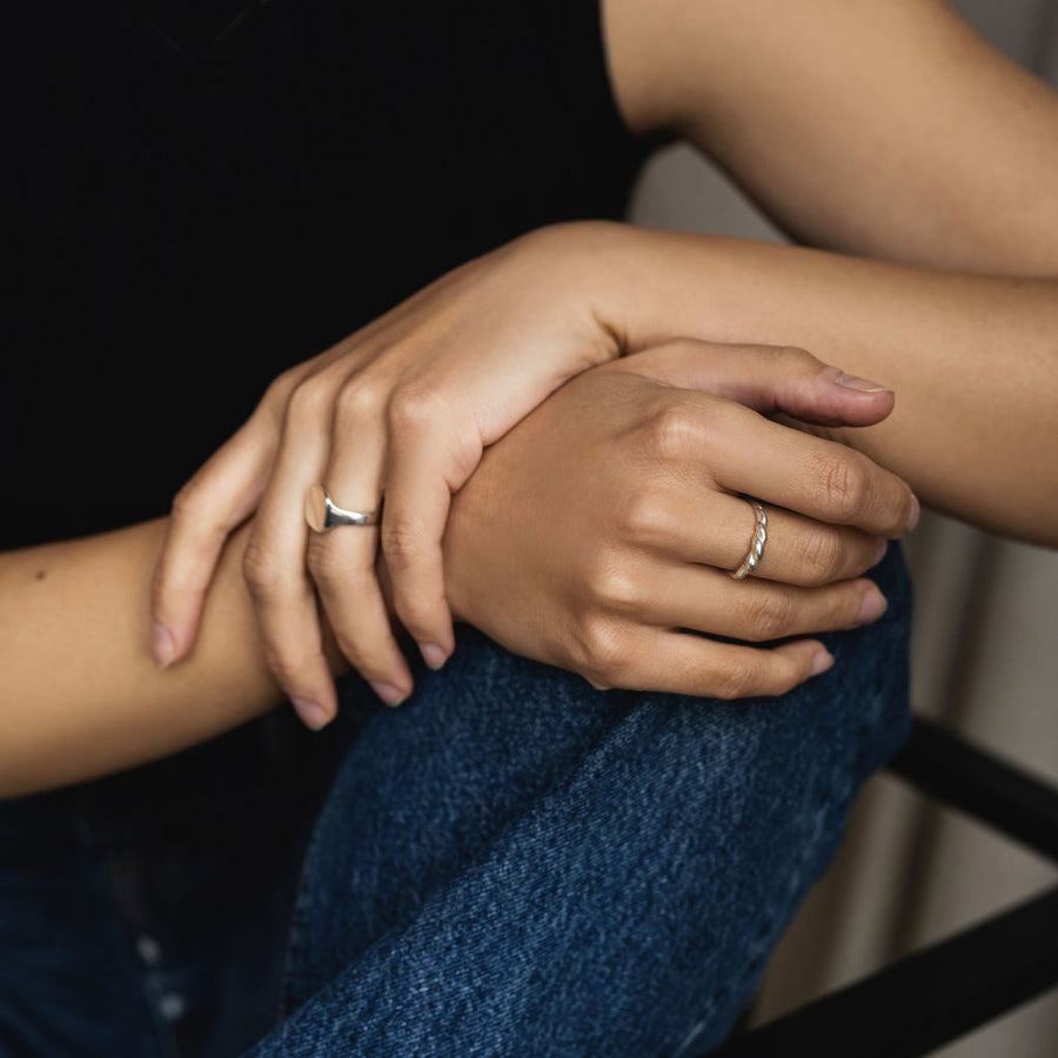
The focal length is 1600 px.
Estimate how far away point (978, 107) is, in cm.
46.8
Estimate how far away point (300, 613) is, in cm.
42.2
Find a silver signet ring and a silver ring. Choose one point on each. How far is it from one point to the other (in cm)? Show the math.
Silver signet ring: pixel (334, 513), depth: about 40.9 cm
Silver ring: pixel (754, 543), depth: about 37.5 cm
Gap in the image plane: about 10.2 cm
Depth gap = 40.9 - 37.5 = 3.4 cm
Distance = sqrt(gap in the image plane^2 + depth gap^2) = sqrt(10.2^2 + 3.4^2) = 10.8 cm
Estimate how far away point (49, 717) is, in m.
0.44
